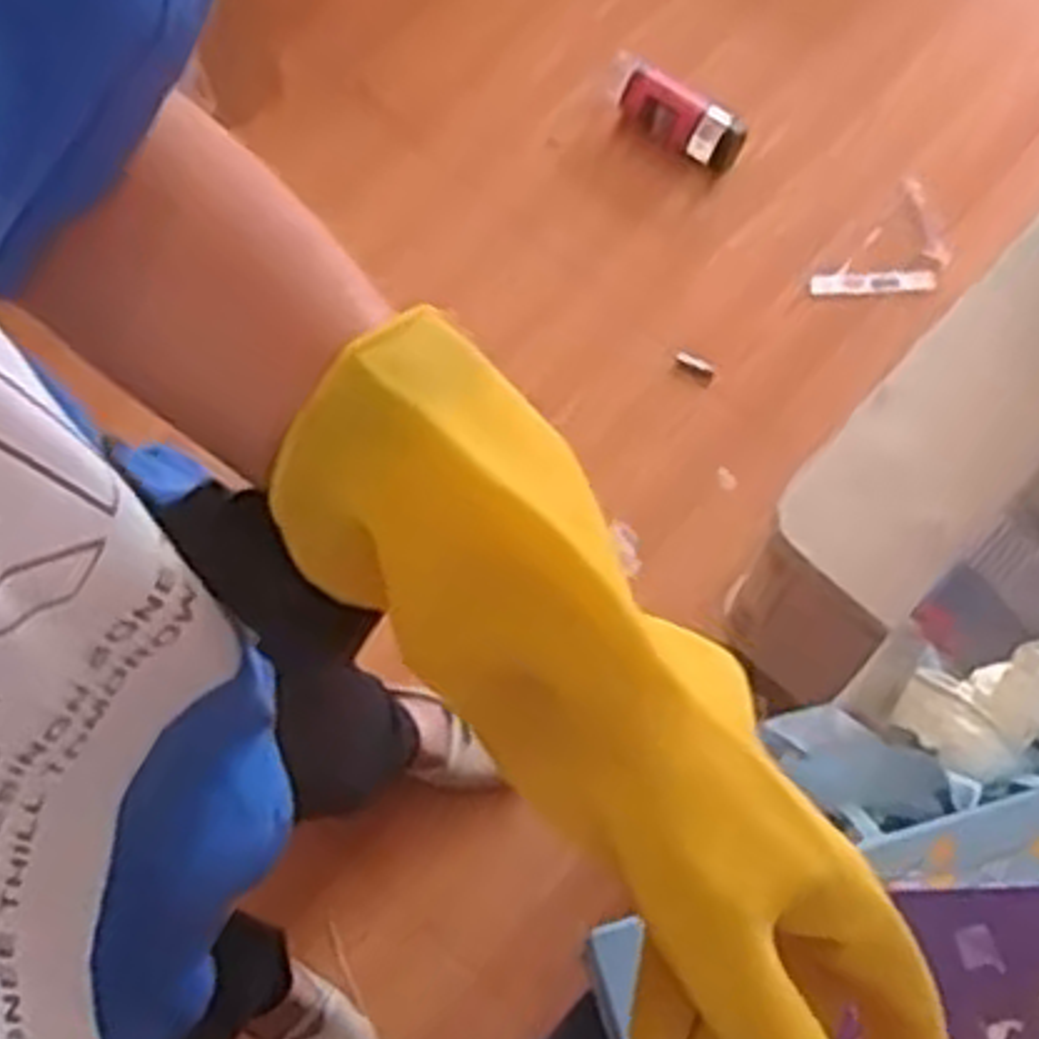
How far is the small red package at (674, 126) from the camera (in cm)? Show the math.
Endpoints: (620, 87), (739, 154)
Actual size ≈ 14.3 cm
Size in pixels = √((739 − 620)² + (154 − 87)²) = 137 px
Focal length ≈ 1440 px
Distance from the camera = focal length × actual size ÷ size in pixels = 1440 × 14.3 ÷ 137 = 150.3 cm
